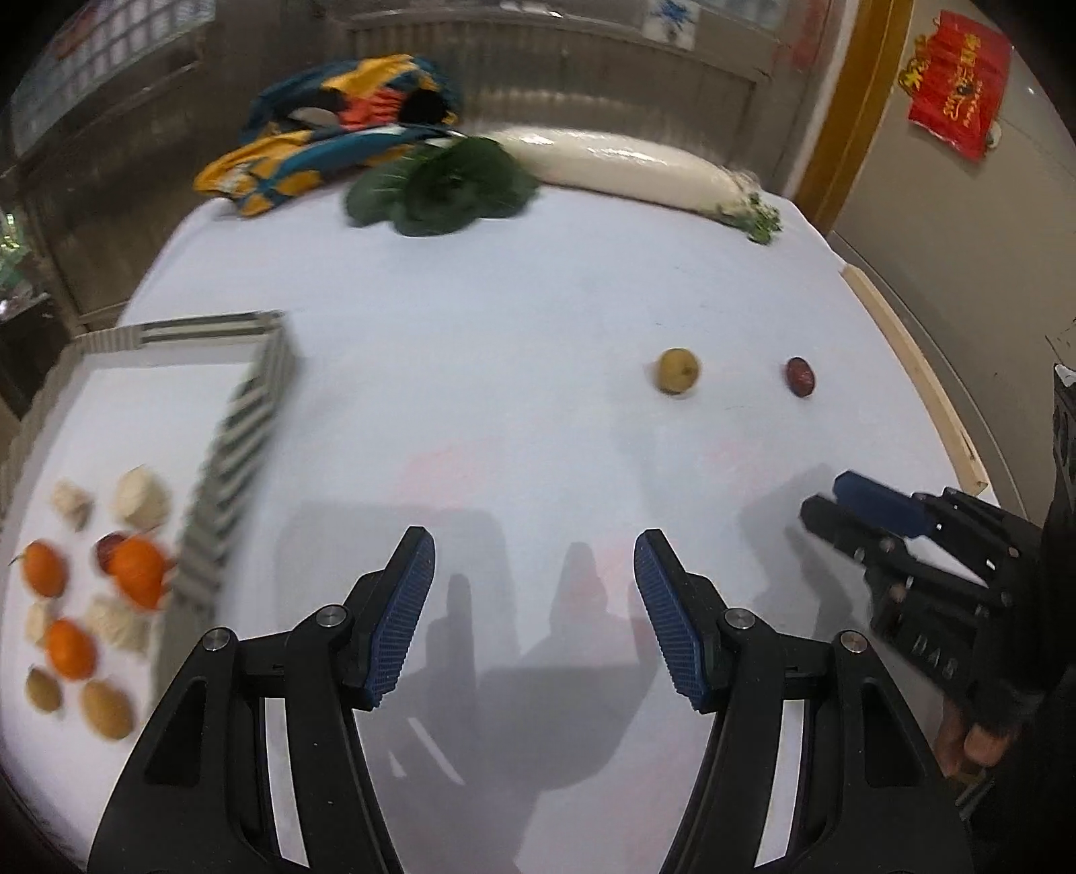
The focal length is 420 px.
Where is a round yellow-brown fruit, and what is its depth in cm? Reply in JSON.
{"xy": [678, 370], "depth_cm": 20.5}
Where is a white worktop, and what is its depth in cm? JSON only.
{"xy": [505, 337], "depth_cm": 23.1}
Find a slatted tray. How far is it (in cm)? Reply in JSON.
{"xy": [266, 384], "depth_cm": 16.8}
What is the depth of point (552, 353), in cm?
22.8
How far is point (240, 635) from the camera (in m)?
0.12
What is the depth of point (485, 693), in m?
0.13
